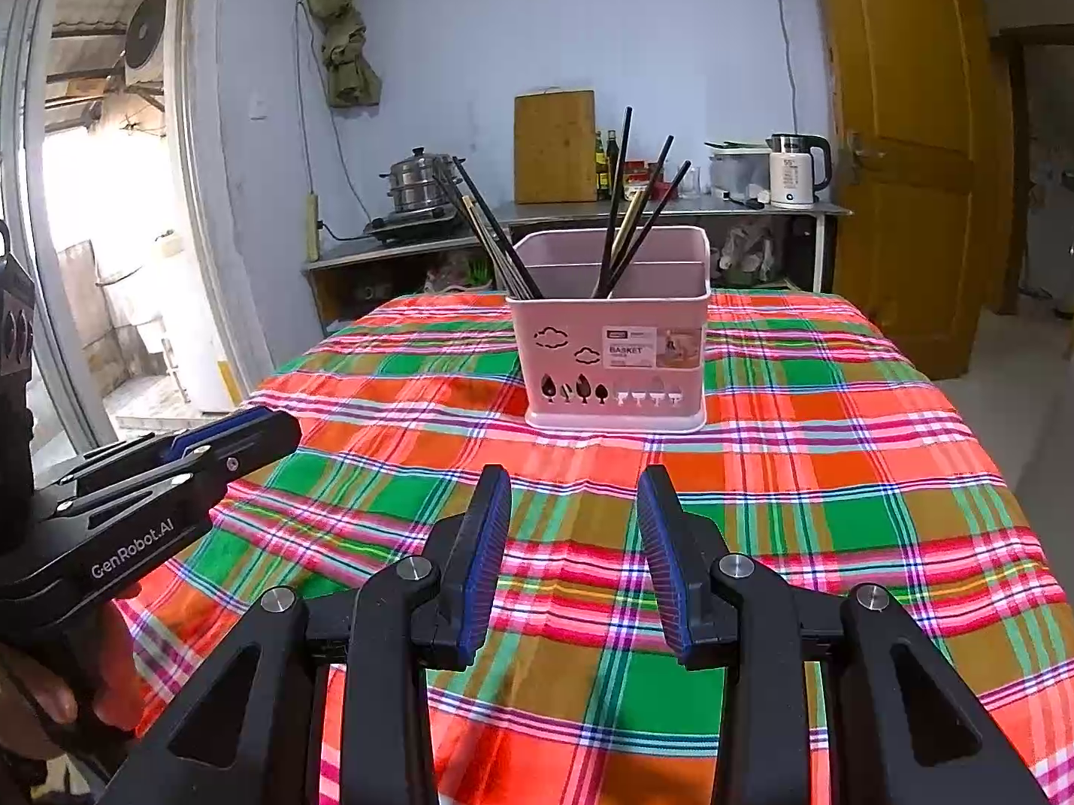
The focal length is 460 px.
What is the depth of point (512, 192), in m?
1.775
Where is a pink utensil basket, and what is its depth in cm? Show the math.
Position in the image: (617, 362)
Endpoints: (514, 329), (704, 329)
Apparent size = 704 - 514 = 190 px
True size ≈ 13.9 cm
Depth = focal length * true size / apparent size = 460 * 13.9 / 190 = 33.7 cm
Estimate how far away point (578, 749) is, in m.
0.146
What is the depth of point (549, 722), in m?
0.159
